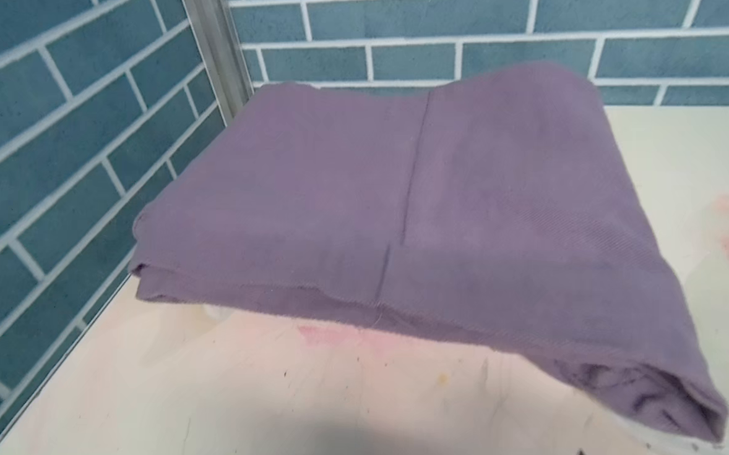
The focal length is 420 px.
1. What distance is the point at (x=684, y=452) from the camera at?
Around 17.4 cm.
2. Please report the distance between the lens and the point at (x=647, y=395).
It's roughly 18.9 cm from the lens.
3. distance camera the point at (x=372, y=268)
Approximately 23.3 cm.
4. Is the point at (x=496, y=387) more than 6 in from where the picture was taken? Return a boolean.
True
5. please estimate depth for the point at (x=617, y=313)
Approximately 19.5 cm.
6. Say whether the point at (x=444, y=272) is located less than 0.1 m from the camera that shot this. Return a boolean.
False
